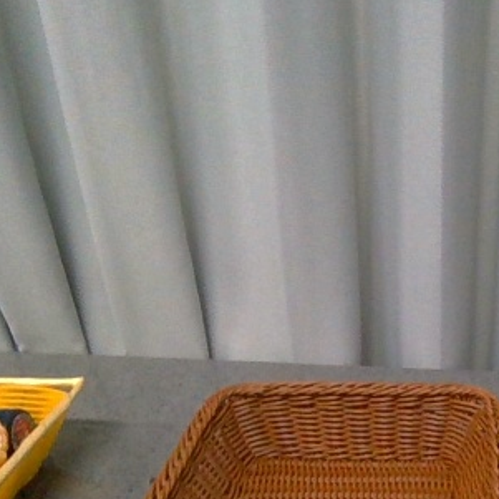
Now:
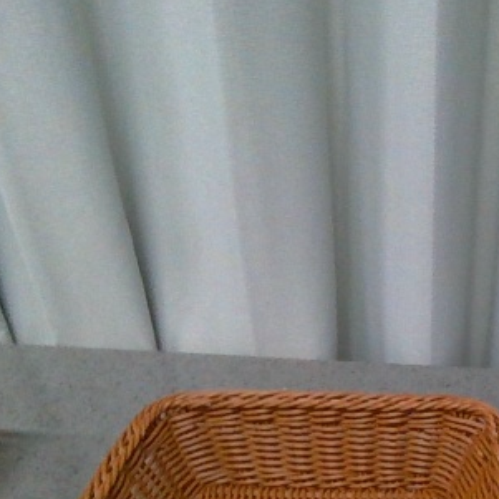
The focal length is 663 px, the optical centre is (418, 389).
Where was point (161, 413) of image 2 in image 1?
[225, 399]
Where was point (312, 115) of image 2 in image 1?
[343, 163]
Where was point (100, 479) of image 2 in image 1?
[184, 445]
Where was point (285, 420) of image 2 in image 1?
[323, 404]
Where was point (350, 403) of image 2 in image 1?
[375, 390]
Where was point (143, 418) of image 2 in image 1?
[212, 402]
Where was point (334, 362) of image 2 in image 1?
[358, 367]
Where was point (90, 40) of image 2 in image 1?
[167, 107]
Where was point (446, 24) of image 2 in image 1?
[450, 91]
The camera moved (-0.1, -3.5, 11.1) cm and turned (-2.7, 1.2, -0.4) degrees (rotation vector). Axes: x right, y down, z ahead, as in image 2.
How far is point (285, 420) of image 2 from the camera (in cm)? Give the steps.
Match in image 1: (323, 404)
Lens distortion: small
Without the rotation = (323, 404) rotated by (2.7, -1.2, 0.4) degrees = (309, 372)
Shift in y = 372 - 420 = -48 px
Pixels from centre = 372 - 389 = -17 px
Depth = (focal length · move down - pixels from centre · move ahead) / shift = (663 · (-3.5) - (-17) · 11.1) / (-48) = (-2320.5 - (-188.7)) / (-48) = -2131.8 / (-48) = 44.4 cm
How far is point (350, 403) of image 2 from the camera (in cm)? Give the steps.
Match in image 1: (375, 390)
Lens distortion: small
Without the rotation = (375, 390) rotated by (2.7, -1.2, 0.4) degrees = (361, 358)
Shift in y = 358 - 403 = -45 px
Pixels from centre = 358 - 389 = -31 px
Depth = (focal length · move down - pixels from centre · move ahead) / shift = (663 · (-3.5) - (-31) · 11.1) / (-45) = (-2320.5 - (-344.1)) / (-45) = -1976.4 / (-45) = 43.9 cm
